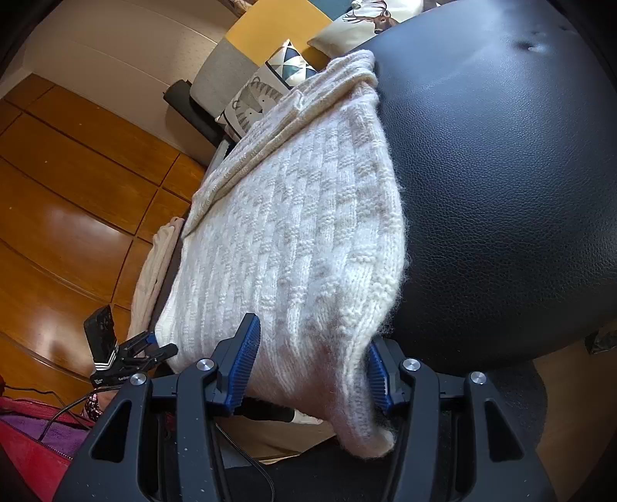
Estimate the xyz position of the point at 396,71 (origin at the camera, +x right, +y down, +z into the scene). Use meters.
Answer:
(0.113, -0.228, 0.208)

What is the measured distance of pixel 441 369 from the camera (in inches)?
3.43

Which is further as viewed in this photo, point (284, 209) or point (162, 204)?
point (162, 204)

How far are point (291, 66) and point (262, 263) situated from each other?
0.887 meters

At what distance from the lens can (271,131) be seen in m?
0.300

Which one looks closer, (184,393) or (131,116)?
(184,393)

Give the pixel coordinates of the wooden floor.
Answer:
[69,216]

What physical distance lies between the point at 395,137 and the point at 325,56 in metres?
0.860

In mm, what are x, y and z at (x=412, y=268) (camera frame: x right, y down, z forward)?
(57, 6, 116)

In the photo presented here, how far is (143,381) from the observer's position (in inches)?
2.45

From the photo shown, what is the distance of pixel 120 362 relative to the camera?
0.259 meters

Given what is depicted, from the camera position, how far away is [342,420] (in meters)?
0.096

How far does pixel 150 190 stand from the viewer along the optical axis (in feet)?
3.843

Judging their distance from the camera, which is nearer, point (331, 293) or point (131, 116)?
point (331, 293)

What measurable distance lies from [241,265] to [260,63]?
1014 millimetres

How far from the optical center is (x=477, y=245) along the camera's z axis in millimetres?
93

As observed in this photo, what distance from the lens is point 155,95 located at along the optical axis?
1013 mm

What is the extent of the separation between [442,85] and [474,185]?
0.130m
